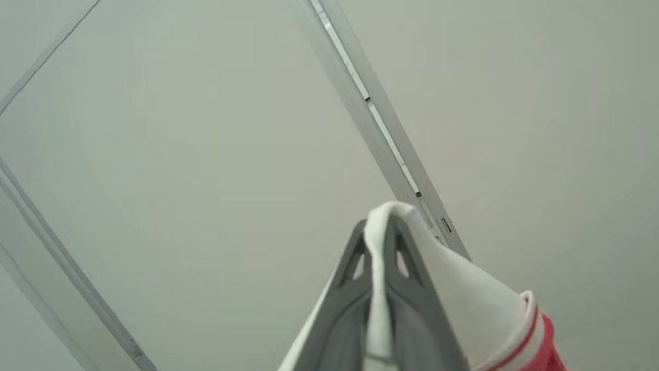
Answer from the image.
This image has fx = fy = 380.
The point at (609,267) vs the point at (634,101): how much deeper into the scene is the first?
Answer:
90 mm
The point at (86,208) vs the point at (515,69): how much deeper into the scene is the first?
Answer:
426 mm
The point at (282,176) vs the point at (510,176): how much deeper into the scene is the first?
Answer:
152 mm
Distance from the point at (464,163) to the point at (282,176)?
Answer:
371 mm
